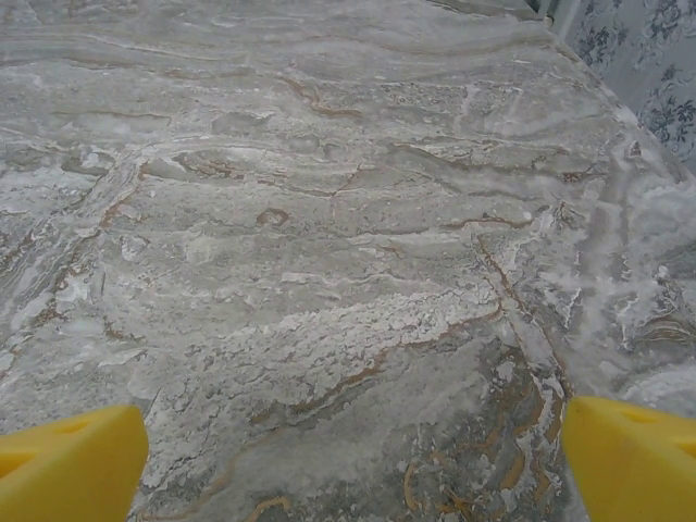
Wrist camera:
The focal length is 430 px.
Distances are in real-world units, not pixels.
Kindly provide the distance between the spot at pixel [458, 116] and the spot at pixel [641, 202].
Answer:
Just about 11.1 centimetres.
Which has the larger depth value, the spot at pixel [641, 202] or the spot at pixel [296, 456]?
Answer:
It's the spot at pixel [641, 202].
closest to cam between the spot at pixel [458, 116] and the spot at pixel [467, 32]?
Answer:
The spot at pixel [458, 116].
From this vantage point, how far off is the spot at pixel [586, 160]?
Answer:
Roughly 23.9 centimetres.
